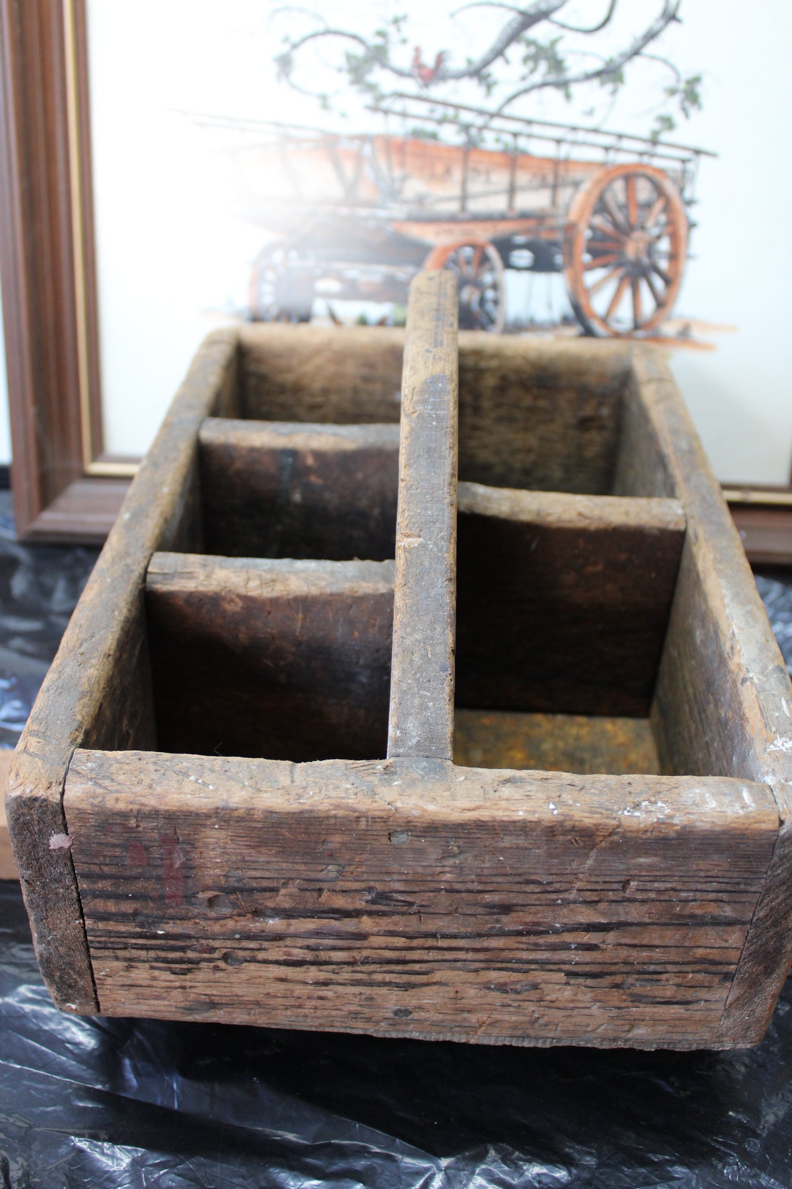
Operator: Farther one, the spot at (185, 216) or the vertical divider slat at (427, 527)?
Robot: The spot at (185, 216) lies farther out.
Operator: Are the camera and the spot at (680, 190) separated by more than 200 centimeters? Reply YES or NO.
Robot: NO
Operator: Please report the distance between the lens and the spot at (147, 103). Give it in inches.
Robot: It's roughly 38.2 inches from the lens.
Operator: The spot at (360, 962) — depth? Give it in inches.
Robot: Somewhere near 26.8 inches.
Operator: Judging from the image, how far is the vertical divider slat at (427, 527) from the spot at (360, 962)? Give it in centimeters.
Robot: The distance is about 19.5 centimeters.
